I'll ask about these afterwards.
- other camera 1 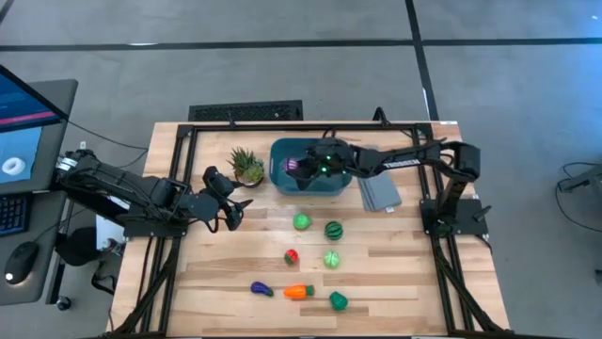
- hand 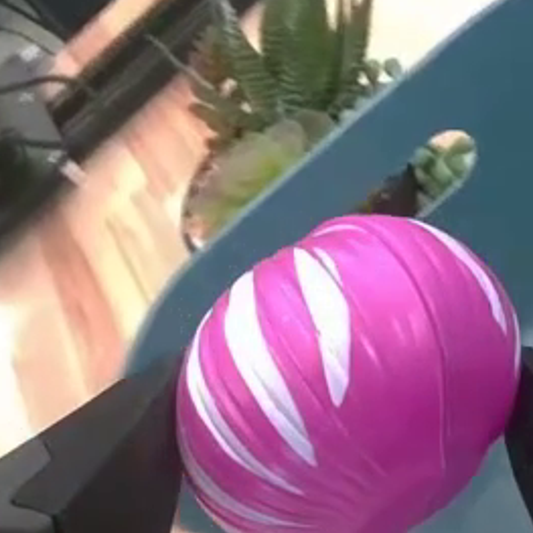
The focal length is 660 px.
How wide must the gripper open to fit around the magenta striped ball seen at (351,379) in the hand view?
About 51 mm
